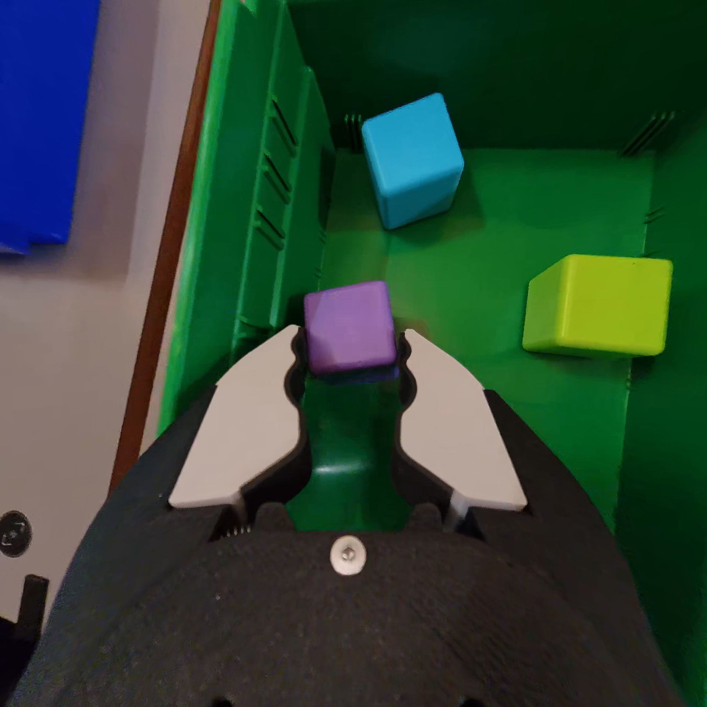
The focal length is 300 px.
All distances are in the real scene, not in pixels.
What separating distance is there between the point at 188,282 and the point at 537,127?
0.195 meters

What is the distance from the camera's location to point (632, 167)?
16.7 centimetres

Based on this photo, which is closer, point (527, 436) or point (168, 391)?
point (527, 436)

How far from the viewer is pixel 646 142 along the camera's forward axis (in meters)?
0.158

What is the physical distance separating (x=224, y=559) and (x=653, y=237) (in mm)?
235

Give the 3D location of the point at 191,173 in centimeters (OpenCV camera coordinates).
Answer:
(-12.3, -13.7, 22.6)

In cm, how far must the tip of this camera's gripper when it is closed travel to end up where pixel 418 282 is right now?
6.7

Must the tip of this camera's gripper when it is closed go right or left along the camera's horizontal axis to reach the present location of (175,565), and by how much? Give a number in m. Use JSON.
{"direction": "left", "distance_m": 0.030}

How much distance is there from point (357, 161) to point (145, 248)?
171 millimetres

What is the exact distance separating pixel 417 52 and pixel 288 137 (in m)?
0.070

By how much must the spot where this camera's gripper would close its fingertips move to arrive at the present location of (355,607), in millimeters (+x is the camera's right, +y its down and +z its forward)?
(2, 47, -100)

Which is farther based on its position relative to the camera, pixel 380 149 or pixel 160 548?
pixel 380 149

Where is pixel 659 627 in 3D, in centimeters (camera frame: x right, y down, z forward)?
(13.6, 12.2, 13.2)

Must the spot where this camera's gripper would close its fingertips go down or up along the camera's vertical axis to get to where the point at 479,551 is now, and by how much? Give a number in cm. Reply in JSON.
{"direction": "down", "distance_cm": 4.3}

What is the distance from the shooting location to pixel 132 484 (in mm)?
65

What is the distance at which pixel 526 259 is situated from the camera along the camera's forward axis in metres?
0.175

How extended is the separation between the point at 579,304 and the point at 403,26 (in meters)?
0.142

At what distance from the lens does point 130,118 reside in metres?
0.234

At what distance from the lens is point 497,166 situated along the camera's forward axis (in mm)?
179

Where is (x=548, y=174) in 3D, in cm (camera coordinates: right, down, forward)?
(11.5, -10.5, 17.4)

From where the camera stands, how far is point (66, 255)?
0.778ft

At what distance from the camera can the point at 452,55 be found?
0.135 m

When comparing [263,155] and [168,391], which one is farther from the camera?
[263,155]

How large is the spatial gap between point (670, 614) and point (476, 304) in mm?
163

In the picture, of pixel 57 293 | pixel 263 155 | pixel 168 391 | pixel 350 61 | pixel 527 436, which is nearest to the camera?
pixel 527 436

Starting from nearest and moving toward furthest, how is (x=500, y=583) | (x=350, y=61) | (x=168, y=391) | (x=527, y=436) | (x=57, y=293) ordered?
1. (x=500, y=583)
2. (x=527, y=436)
3. (x=168, y=391)
4. (x=350, y=61)
5. (x=57, y=293)

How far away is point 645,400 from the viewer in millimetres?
152
